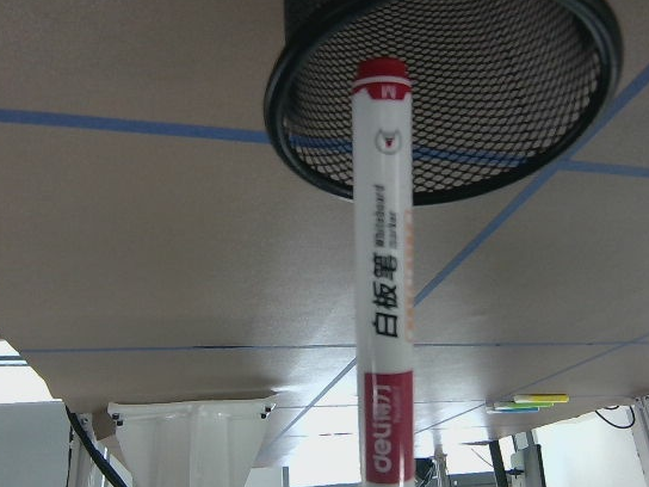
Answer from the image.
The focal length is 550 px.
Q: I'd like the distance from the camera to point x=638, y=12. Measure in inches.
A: Around 9.8 in.
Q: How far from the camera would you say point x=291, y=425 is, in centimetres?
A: Around 122.3 cm.
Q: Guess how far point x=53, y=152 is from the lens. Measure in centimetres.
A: Around 31.9 cm.
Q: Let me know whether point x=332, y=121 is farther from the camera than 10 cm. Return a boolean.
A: True
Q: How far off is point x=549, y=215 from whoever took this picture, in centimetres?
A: Around 42.0 cm.
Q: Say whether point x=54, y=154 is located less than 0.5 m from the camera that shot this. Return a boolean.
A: True
